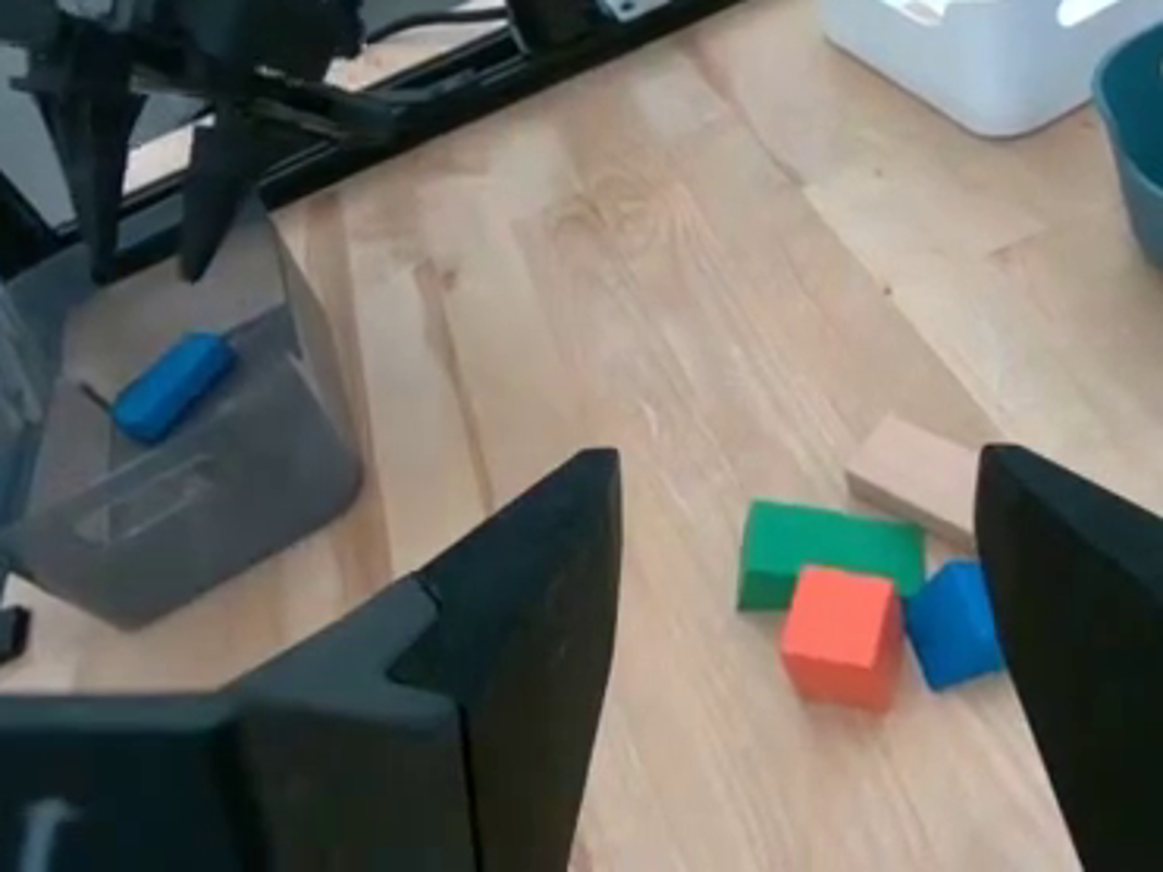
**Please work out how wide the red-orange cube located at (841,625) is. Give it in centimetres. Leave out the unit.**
3.5

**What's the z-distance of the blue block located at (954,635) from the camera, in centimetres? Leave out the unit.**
30.6

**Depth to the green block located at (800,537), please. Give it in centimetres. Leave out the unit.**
34.2

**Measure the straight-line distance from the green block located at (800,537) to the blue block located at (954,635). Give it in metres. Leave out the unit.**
0.060

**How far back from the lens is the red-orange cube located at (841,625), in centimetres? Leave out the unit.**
30.3

